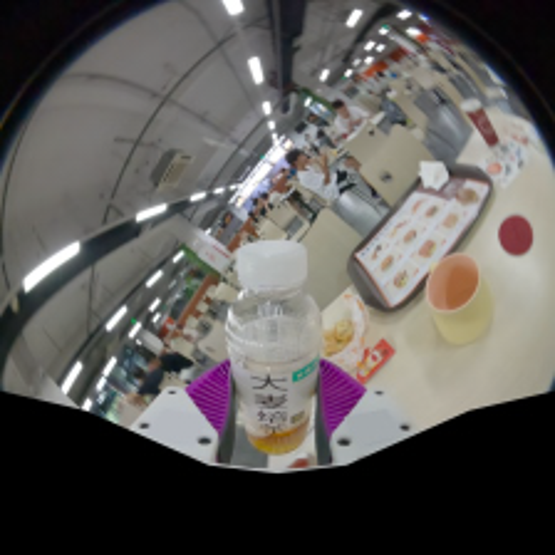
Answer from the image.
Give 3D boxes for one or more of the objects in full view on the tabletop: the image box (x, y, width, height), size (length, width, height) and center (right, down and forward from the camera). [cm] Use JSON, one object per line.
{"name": "food in paper wrapper", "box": [325, 292, 44, 82], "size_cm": [12.4, 8.6, 5.9], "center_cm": [14.4, 10.9, 38.7]}

